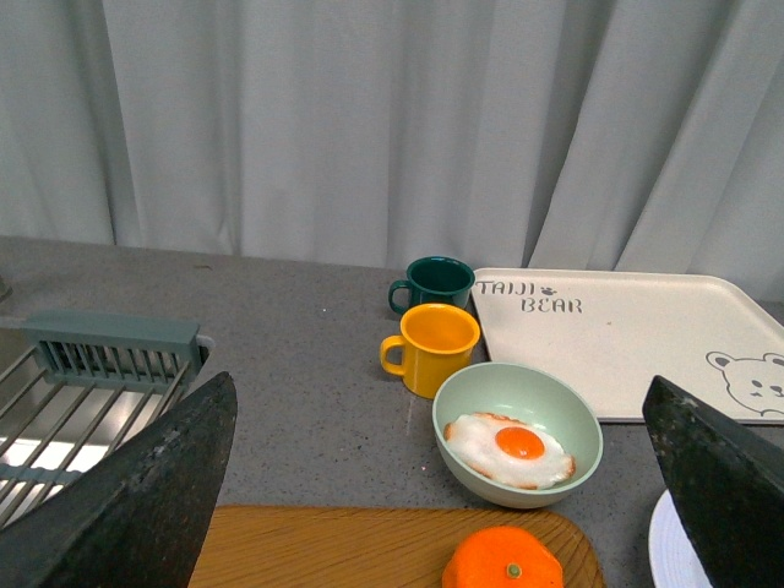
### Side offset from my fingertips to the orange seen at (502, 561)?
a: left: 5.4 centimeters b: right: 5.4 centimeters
b

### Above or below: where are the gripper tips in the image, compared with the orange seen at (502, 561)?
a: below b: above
b

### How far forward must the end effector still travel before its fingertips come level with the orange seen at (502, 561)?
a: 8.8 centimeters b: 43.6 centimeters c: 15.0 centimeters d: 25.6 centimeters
a

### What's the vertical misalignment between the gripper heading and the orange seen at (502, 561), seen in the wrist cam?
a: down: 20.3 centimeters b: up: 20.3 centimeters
a

